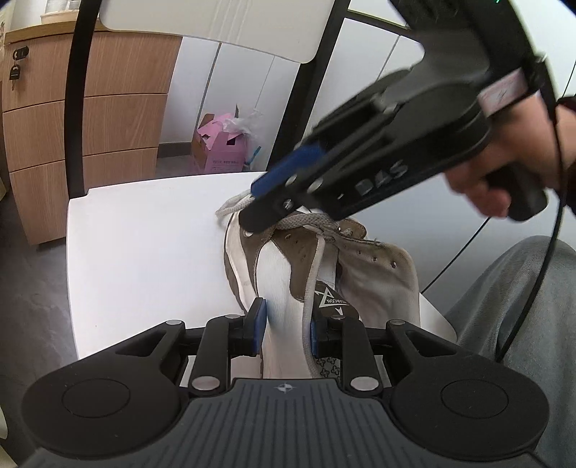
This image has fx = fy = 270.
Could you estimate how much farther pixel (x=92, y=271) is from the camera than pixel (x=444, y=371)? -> 13.2 cm.
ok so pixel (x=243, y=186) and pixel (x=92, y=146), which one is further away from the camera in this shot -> Pixel (x=92, y=146).
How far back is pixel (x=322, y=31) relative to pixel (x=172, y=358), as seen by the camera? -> 22.8 cm.
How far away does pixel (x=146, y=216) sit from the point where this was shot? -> 26.3 cm.
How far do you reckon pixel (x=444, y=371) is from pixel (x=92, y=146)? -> 68.8 cm.
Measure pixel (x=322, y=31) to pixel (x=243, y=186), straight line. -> 26.3 cm.
